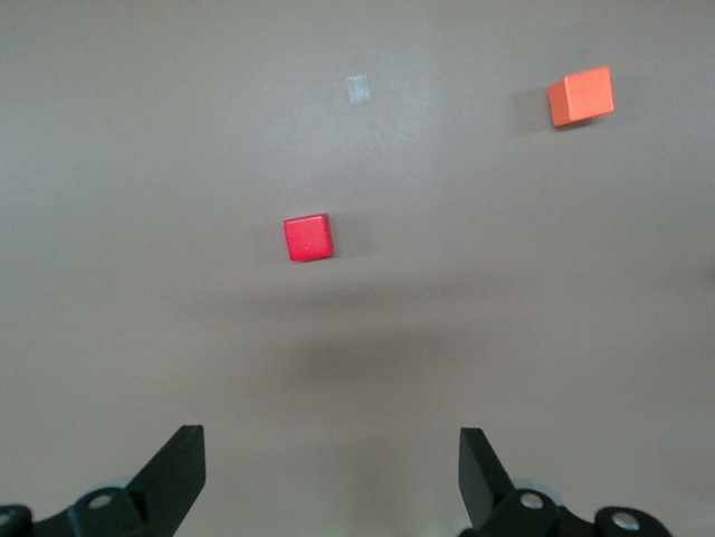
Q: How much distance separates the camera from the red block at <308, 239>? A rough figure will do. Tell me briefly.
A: About 52 centimetres.
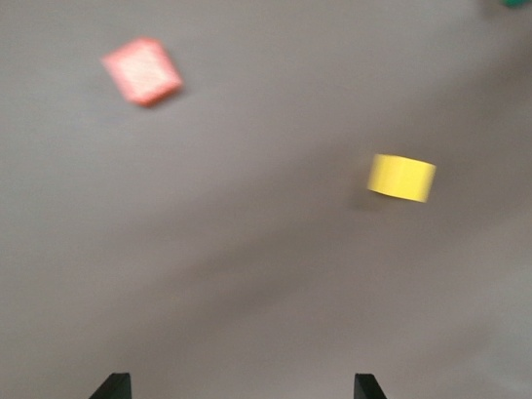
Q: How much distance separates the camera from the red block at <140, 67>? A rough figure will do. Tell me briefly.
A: About 39 centimetres.
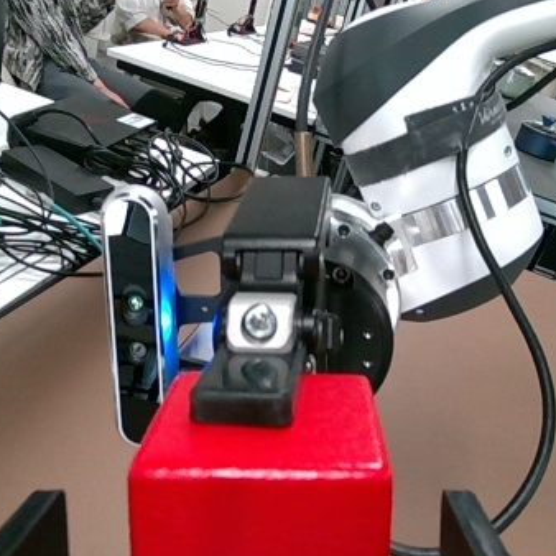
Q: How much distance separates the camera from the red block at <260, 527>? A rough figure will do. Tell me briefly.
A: About 14 centimetres.
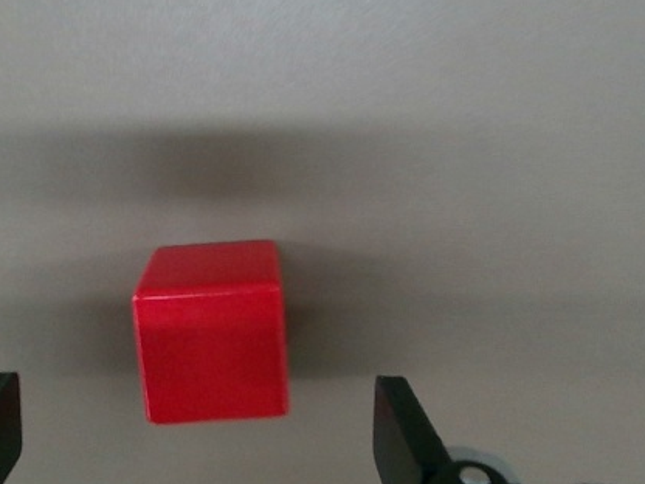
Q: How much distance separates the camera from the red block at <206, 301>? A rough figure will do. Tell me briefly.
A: About 20 centimetres.
